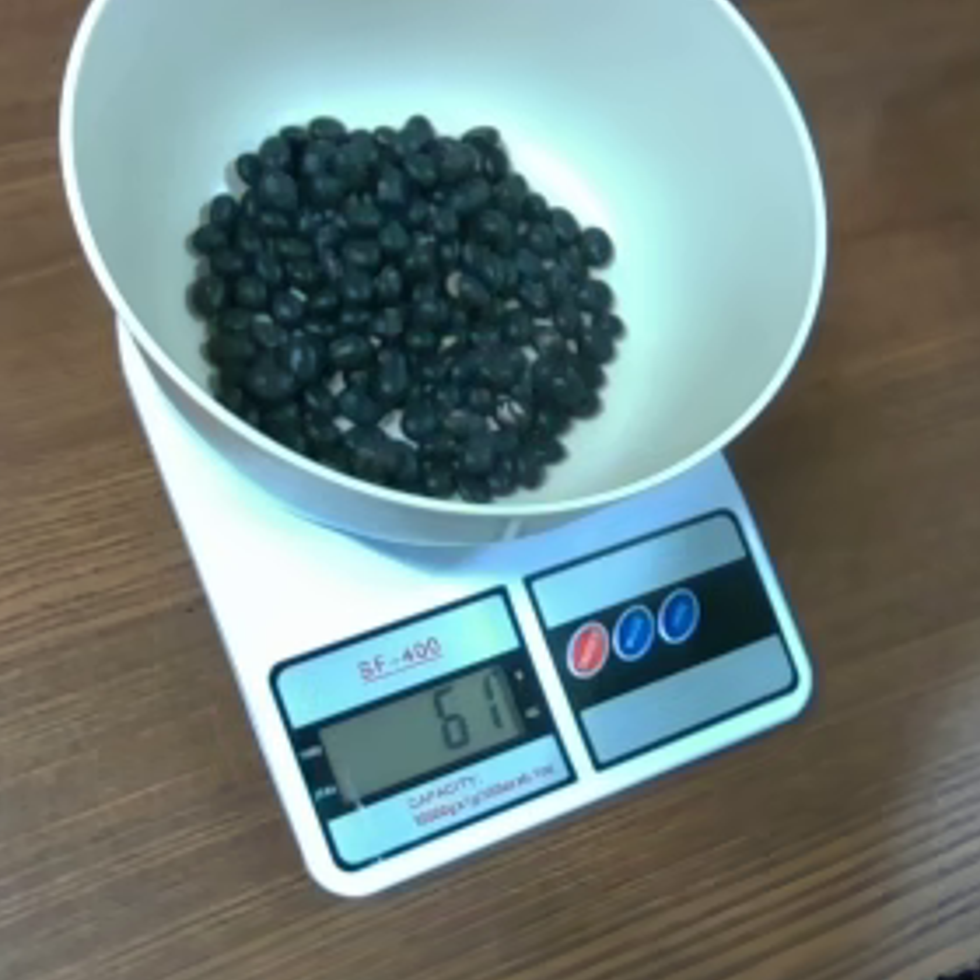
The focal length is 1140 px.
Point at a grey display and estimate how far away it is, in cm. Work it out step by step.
Location: (453, 719)
Endpoints: (335, 767), (511, 699)
Apparent span = √((511 − 335)² + (767 − 699)²) = 189 px
Physical span ≈ 4.9 cm
Depth = focal length × physical span / apparent span = 1140 × 4.9 / 189 = 29.6 cm
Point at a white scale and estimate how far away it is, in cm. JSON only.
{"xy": [509, 677], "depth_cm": 30.0}
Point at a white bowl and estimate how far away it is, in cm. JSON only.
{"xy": [631, 96], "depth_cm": 29.7}
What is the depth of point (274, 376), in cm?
27.7
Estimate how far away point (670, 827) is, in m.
0.32
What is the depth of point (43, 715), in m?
0.29
